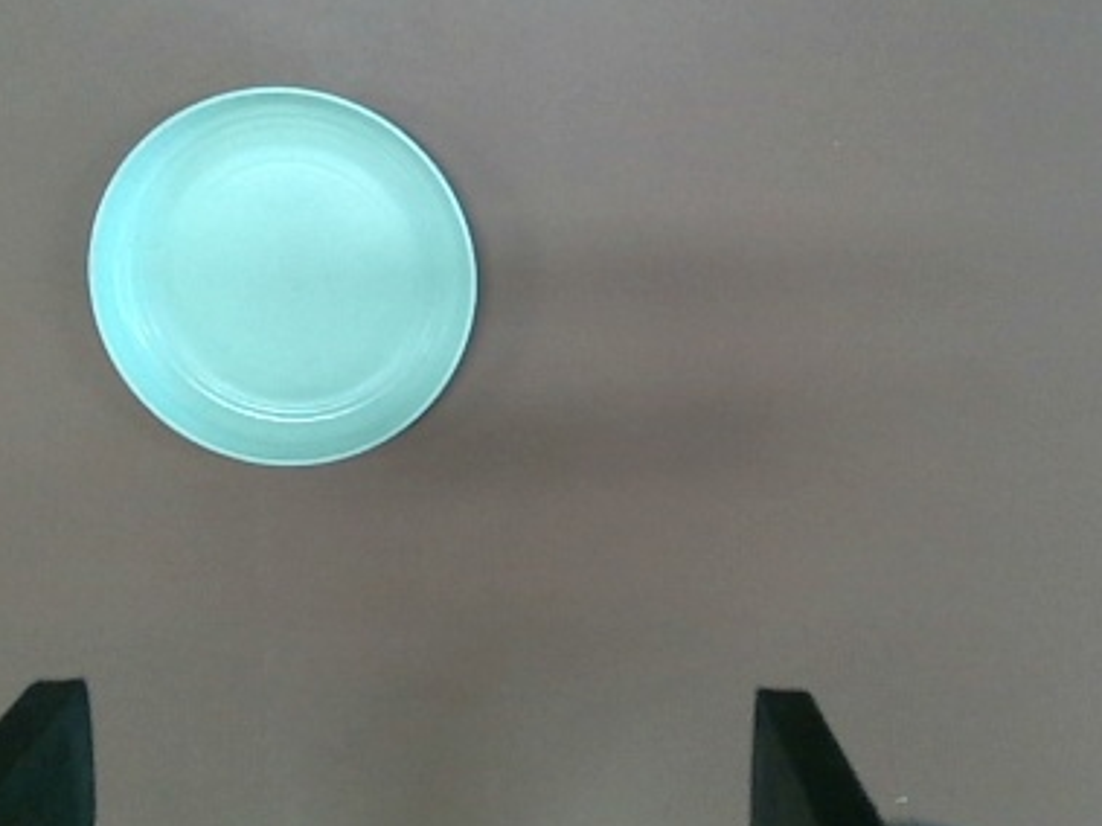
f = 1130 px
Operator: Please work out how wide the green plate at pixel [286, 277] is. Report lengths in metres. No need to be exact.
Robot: Something like 0.20 metres.
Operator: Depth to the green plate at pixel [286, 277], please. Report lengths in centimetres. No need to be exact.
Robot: It's roughly 60 centimetres from the lens.
